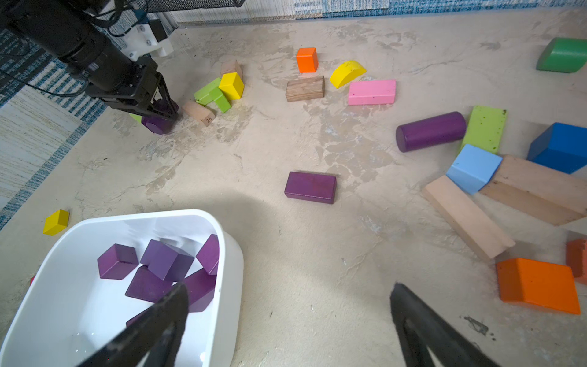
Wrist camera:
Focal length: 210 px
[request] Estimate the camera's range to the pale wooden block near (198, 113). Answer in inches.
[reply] about 14.7 in
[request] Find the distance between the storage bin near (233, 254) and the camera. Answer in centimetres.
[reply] about 20.6 cm
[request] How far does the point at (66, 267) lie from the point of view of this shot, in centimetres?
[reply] about 25.7 cm
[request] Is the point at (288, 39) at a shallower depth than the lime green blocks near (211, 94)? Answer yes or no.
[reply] no
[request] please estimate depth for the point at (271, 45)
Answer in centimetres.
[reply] about 42.6 cm
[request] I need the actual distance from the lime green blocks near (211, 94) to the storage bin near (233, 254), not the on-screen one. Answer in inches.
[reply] about 10.7 in
